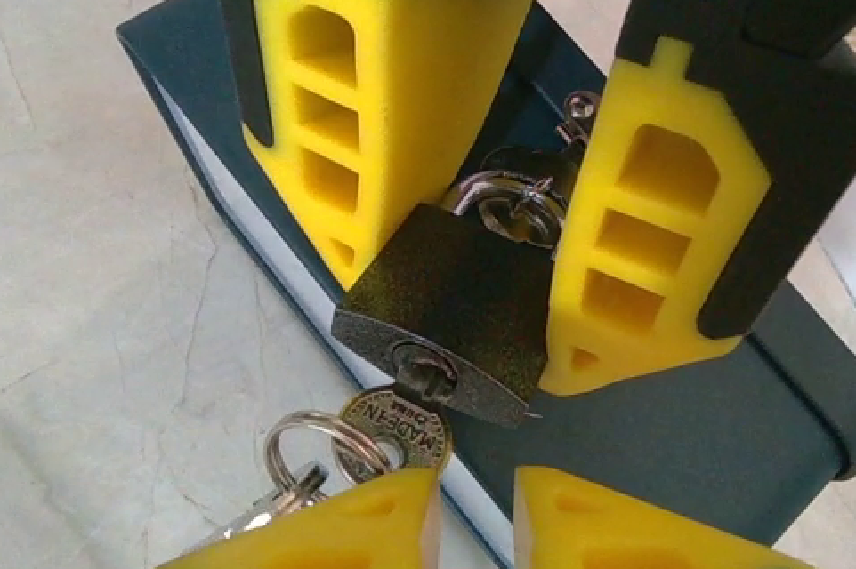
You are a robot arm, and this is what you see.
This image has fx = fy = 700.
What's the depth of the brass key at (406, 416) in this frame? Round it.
0.12 m
